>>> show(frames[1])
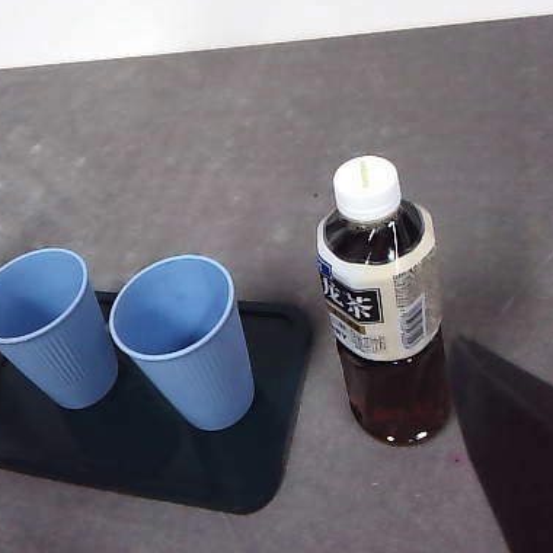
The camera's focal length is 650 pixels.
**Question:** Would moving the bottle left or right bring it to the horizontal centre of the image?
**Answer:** left

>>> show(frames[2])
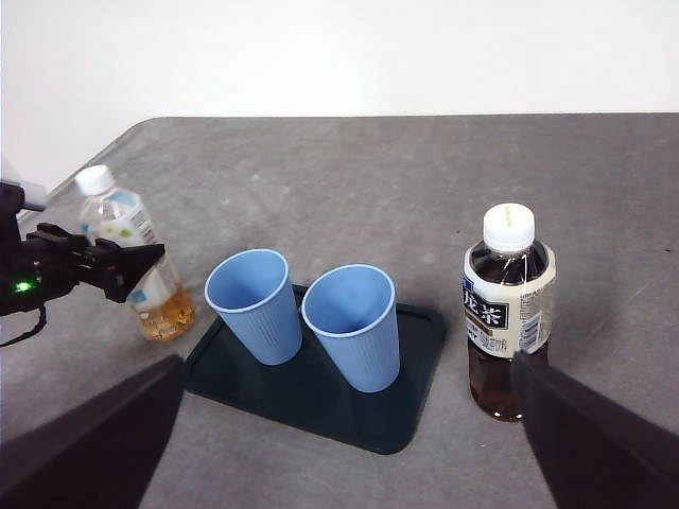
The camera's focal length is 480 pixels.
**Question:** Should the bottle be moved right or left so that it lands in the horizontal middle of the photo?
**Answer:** left

